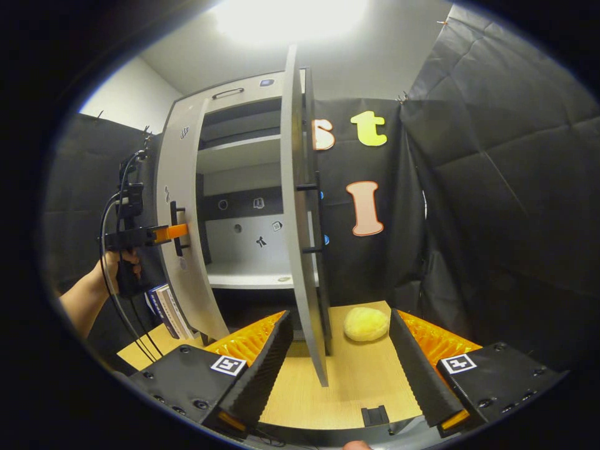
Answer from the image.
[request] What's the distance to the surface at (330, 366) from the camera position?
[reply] Somewhere near 50.4cm.
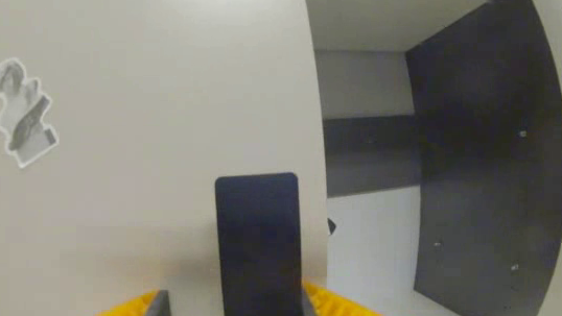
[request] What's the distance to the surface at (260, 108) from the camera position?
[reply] Somewhere near 17.6cm.
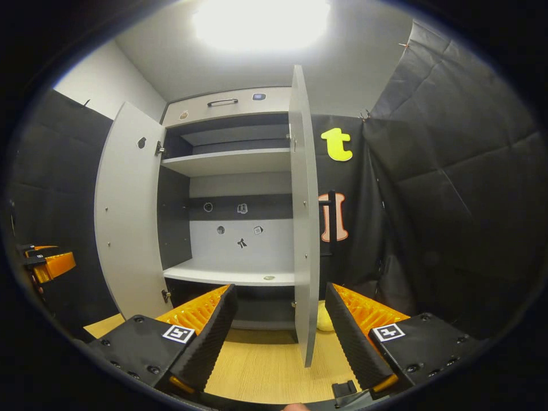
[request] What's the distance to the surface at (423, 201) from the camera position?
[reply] Somewhere near 55.2cm.
